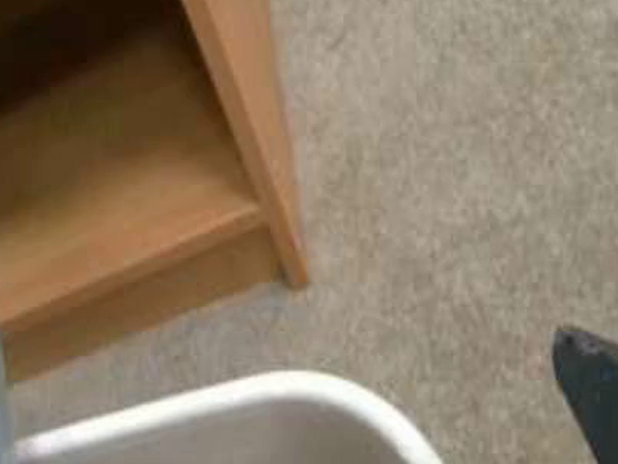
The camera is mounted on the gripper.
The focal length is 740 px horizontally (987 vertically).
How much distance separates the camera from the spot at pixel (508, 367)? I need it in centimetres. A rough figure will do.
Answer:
Roughly 47 centimetres.
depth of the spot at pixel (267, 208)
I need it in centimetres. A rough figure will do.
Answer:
49 centimetres from the camera.
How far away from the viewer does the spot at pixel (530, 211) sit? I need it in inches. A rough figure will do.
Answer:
20 inches, roughly.
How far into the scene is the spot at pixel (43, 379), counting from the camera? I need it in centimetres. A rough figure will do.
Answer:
It's roughly 57 centimetres from the lens.
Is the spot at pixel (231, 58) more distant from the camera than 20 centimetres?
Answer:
Yes.
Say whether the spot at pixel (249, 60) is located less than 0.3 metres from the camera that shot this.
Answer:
No.
